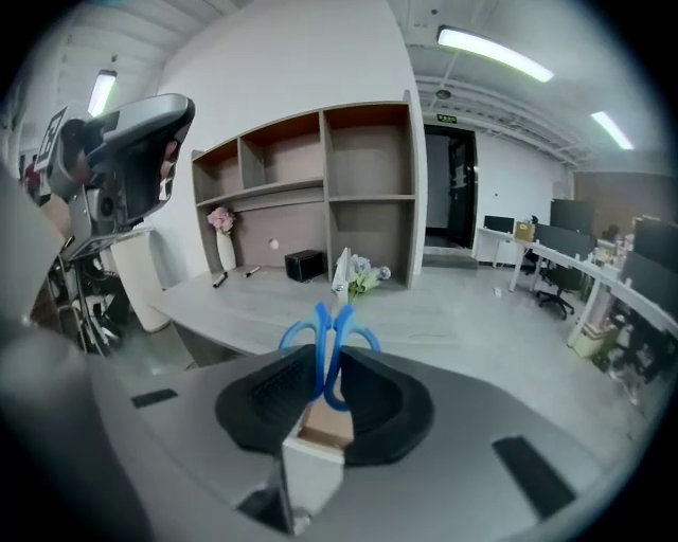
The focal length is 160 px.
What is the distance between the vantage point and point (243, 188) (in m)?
0.493

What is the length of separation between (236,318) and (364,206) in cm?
53.2

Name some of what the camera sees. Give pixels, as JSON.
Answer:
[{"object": "blue-handled steel scissors", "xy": [321, 330]}]

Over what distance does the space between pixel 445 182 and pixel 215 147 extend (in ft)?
14.202

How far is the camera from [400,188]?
48.7 centimetres

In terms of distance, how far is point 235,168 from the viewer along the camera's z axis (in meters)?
0.603

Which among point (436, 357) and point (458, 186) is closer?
point (436, 357)

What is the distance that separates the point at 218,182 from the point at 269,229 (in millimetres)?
385

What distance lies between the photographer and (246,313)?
1.252 feet

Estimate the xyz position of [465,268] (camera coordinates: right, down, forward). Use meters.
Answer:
(2.584, -0.055, 2.535)

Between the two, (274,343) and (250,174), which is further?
(250,174)

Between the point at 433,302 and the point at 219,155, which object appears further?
the point at 219,155

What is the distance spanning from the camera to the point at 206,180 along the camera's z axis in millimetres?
589

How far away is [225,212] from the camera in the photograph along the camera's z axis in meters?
0.630

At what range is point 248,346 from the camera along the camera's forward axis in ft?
0.903

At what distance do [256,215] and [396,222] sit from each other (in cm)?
58.8

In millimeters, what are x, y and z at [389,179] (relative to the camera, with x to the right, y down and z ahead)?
(201, -313, 485)

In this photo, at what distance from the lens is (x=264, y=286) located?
1.772 ft
